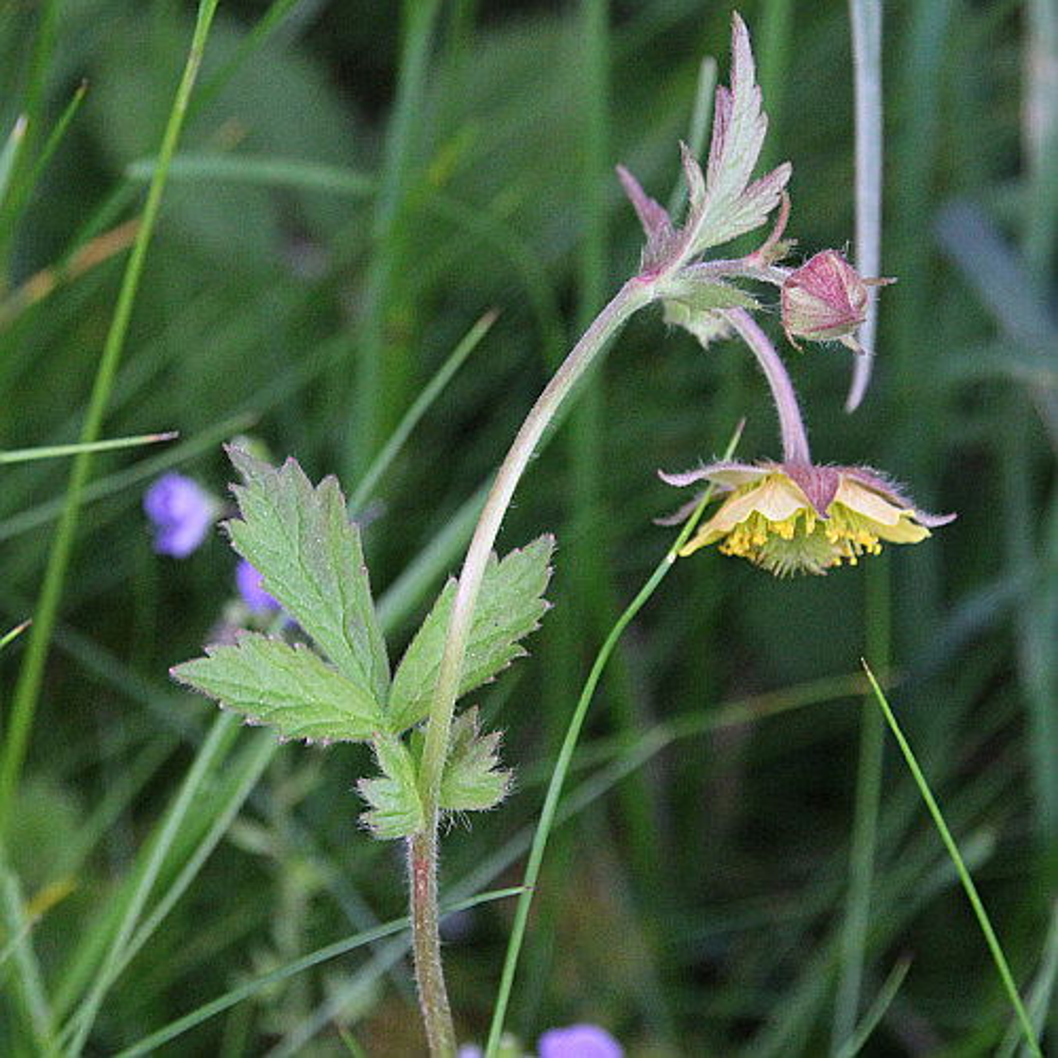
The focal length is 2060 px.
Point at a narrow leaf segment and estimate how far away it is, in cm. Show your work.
Pixel: (312, 563)
Edges: (240, 449), (386, 697)
Size in pixels = √((386 − 240)² + (697 − 449)²) = 288 px
Actual size ≈ 2.6 cm
Depth = focal length × actual size / size in pixels = 2060 × 2.6 / 288 = 18.6 cm
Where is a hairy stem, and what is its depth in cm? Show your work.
Pixel: (460, 646)
Edges: (434, 1052), (625, 284)
Size in pixels = √((625 − 434)² + (1052 − 284)²) = 791 px
Actual size ≈ 6.5 cm
Depth = focal length × actual size / size in pixels = 2060 × 6.5 / 791 = 16.9 cm
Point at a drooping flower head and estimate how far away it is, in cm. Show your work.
Pixel: (805, 515)
Edges: (663, 477), (949, 521)
Size in pixels = √((949 − 663)² + (521 − 477)²) = 289 px
Actual size ≈ 2.6 cm
Depth = focal length × actual size / size in pixels = 2060 × 2.6 / 289 = 18.5 cm
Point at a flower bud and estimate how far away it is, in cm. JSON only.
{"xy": [826, 301], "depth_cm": 17.0}
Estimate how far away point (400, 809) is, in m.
0.173
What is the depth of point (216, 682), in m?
0.179
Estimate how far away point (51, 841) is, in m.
0.279
